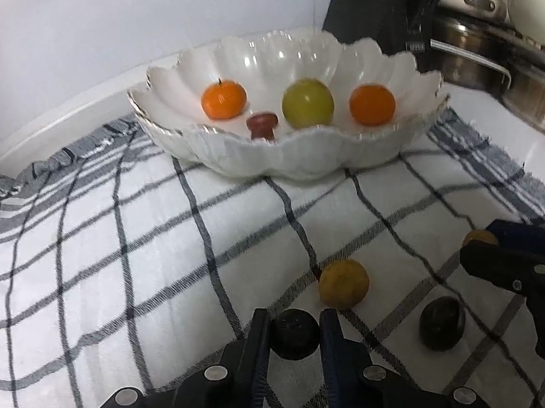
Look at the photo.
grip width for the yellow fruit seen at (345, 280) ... 2.6 cm
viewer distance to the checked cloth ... 17.7 cm
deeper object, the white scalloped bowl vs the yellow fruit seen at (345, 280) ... The white scalloped bowl
